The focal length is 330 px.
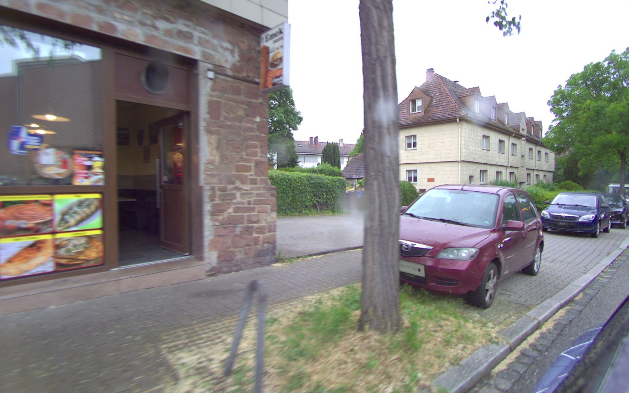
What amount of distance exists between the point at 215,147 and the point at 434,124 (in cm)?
2252

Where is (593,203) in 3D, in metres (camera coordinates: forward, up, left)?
(11.26, -0.37, -9.82)

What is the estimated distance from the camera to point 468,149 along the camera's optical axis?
23071 millimetres

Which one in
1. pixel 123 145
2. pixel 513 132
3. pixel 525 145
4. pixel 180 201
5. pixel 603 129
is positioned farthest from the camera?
pixel 525 145

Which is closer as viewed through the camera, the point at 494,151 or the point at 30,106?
the point at 30,106

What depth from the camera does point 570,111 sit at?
1907cm

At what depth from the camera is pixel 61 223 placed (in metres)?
3.80

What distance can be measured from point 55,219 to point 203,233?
1.71m

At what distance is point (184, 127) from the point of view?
4911 mm

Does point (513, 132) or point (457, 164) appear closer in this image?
point (457, 164)

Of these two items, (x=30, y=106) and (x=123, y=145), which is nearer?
(x=30, y=106)

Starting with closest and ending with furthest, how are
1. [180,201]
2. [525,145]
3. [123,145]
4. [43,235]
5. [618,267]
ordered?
[43,235], [180,201], [618,267], [123,145], [525,145]

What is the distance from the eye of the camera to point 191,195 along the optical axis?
16.2 ft

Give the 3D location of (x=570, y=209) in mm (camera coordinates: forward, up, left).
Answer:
(11044, -542, -8840)

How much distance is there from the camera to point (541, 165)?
3671 centimetres

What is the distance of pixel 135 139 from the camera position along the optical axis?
9.89m

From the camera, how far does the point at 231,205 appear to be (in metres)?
4.96

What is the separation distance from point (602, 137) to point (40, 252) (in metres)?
23.2

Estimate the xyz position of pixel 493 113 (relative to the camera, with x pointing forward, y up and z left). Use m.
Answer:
(27.94, 6.56, -15.71)

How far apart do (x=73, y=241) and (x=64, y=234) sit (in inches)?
5.1

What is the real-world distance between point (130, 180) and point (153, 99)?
612cm

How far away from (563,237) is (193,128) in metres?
11.4

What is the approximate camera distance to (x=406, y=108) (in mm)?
2752
